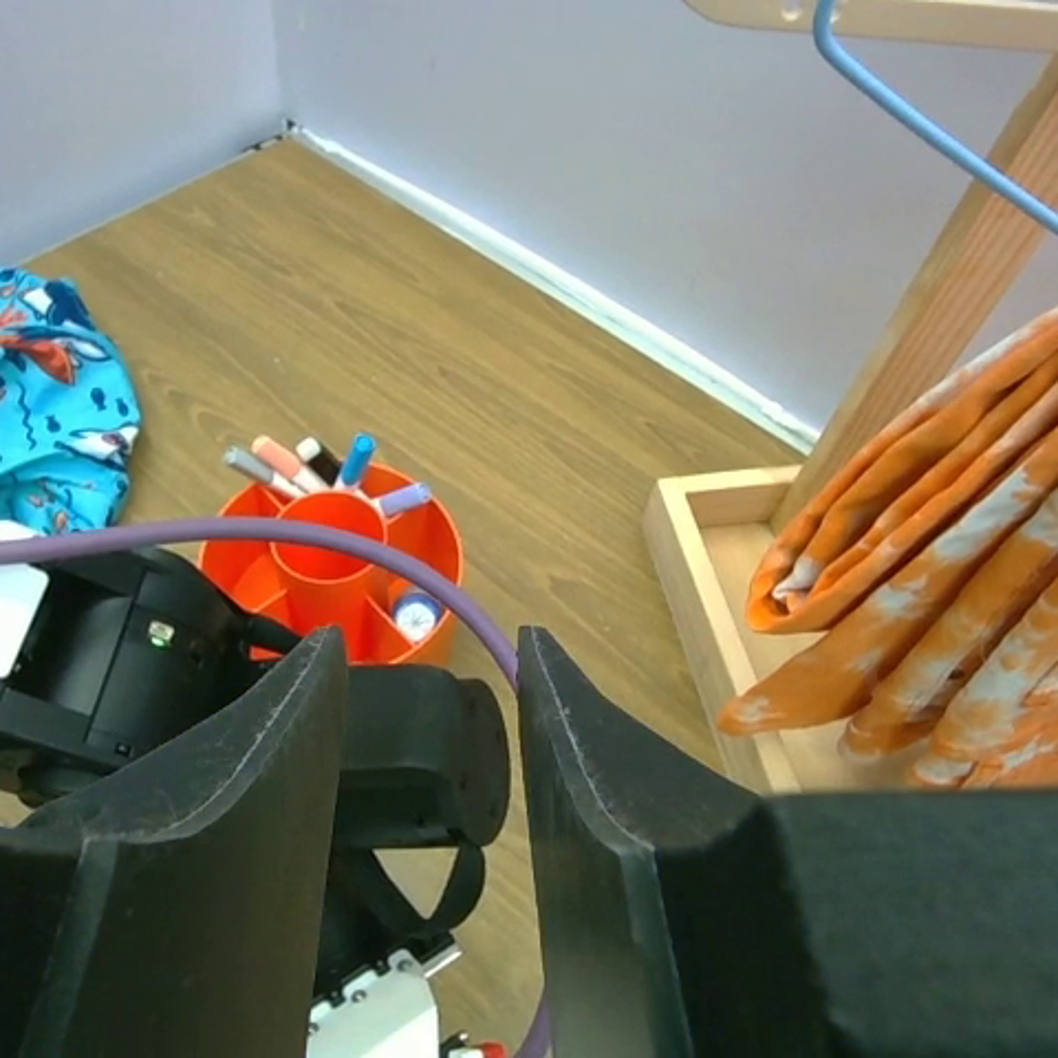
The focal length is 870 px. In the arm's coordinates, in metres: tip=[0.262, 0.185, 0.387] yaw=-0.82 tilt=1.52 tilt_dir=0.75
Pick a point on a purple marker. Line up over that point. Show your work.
Purple marker: at (417, 494)
Going straight down, the gripper lands at: (412, 942)
Offset right in the image ≈ -0.004 m
Offset up in the image ≈ 0.250 m
Image right, in the arm's axes = (cos(yaw), sin(yaw)) = (cos(-0.82), sin(-0.82)) = (0.682, -0.731)
Image up, in the arm's axes = (-sin(yaw), cos(yaw)) = (0.731, 0.682)
Move = offset right × image right + offset up × image up = -0.004 × (0.682, -0.731) + 0.250 × (0.731, 0.682) = (0.180, 0.173) m
Goal = tip + move = (0.262, 0.185) + (0.180, 0.173) = (0.442, 0.358) m
Length of the move = √(0.180² + 0.173²) = 0.250 m
Lined up before moving (within 0.02 m)? 0.250 ≥ 0.02, so no
